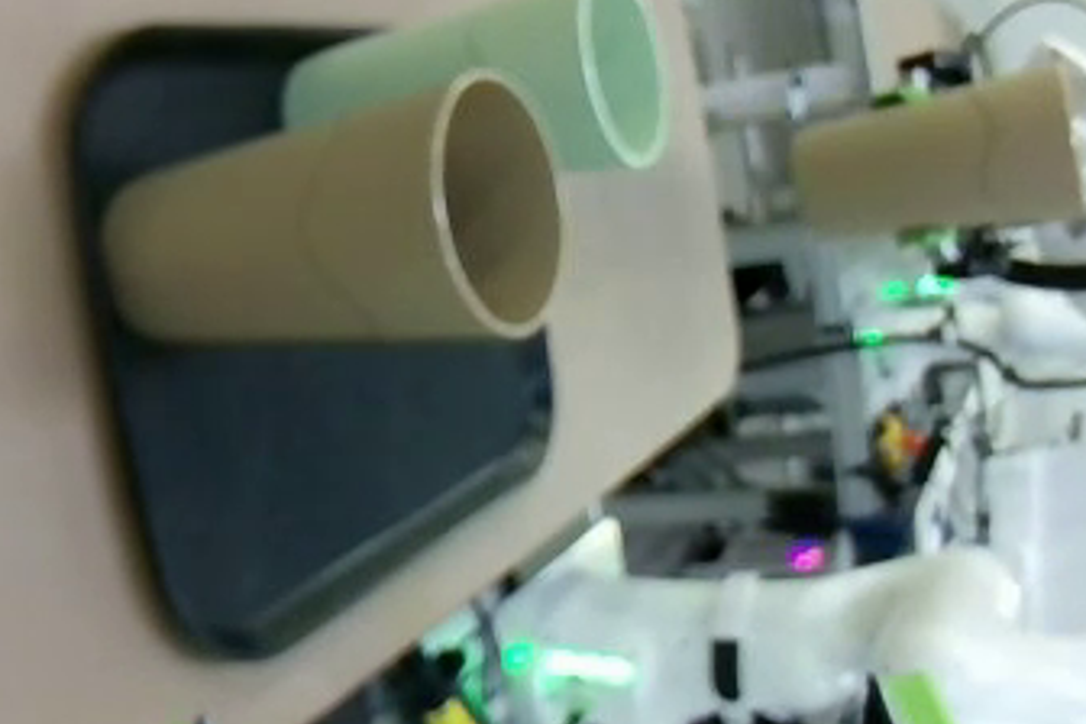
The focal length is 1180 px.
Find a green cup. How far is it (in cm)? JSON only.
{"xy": [573, 40], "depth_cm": 44.7}
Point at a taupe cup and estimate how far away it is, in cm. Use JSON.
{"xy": [402, 218], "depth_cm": 35.0}
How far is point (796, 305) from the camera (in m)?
2.406
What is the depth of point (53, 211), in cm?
41.7
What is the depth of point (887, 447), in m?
2.263
